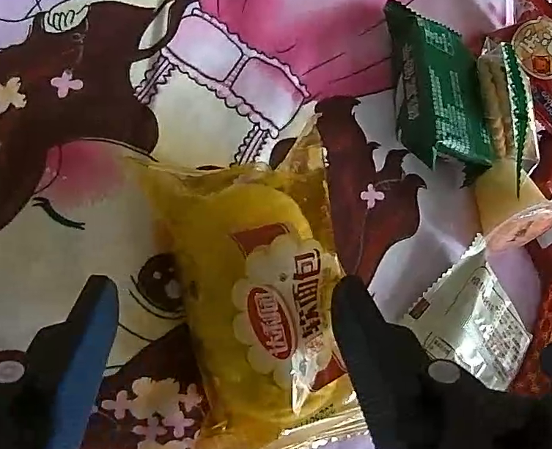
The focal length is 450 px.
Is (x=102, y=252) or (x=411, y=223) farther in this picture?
(x=411, y=223)

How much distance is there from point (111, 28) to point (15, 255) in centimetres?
8.9

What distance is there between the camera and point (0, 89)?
12.9 centimetres

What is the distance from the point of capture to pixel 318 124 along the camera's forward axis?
7.07 inches

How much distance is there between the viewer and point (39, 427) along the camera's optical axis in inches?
2.70

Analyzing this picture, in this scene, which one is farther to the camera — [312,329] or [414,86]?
[414,86]

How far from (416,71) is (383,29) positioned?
38 mm

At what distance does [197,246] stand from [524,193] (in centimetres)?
14.7

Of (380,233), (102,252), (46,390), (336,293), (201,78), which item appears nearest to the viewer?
(46,390)

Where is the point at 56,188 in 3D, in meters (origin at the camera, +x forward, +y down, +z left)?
(0.135, -0.011, 0.072)

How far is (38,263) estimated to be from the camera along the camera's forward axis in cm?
13.0

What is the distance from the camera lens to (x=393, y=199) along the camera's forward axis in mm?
189

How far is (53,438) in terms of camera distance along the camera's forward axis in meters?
0.07

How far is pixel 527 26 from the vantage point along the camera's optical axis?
20.5cm

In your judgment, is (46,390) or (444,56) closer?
(46,390)

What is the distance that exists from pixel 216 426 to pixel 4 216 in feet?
0.32

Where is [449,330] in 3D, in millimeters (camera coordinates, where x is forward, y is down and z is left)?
(173, 45, -72)

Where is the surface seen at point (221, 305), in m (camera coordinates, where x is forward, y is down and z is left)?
(0.124, 0.023, 0.015)

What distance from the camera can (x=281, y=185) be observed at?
5.18 inches

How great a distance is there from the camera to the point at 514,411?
0.08 metres

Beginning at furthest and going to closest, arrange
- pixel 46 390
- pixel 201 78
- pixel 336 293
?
pixel 201 78
pixel 336 293
pixel 46 390

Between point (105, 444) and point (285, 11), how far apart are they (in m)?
0.18

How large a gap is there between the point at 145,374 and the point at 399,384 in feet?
0.29
